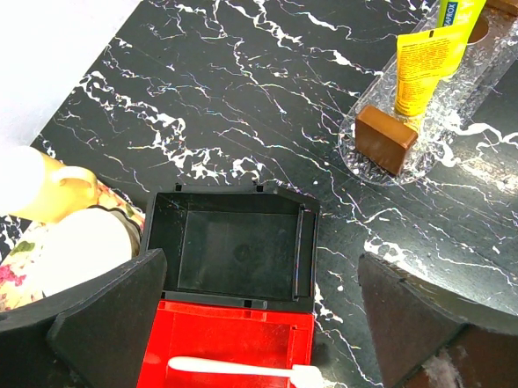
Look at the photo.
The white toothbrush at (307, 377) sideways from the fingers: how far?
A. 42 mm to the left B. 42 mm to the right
B

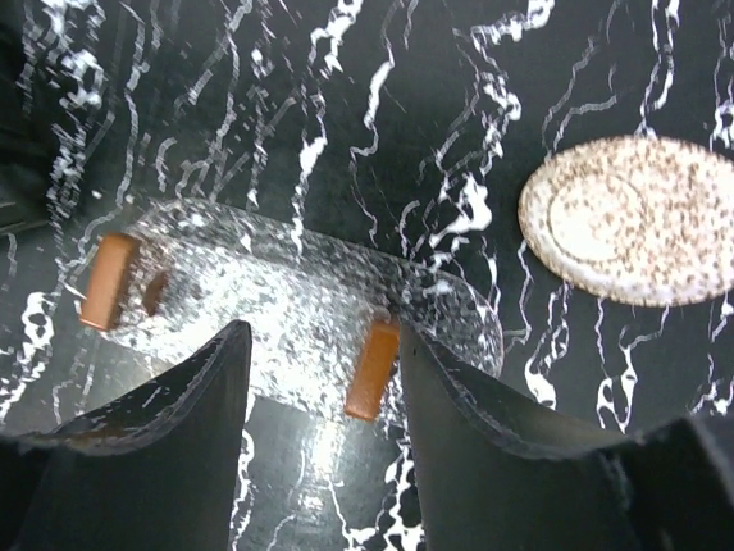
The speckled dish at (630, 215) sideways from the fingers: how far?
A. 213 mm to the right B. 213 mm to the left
A

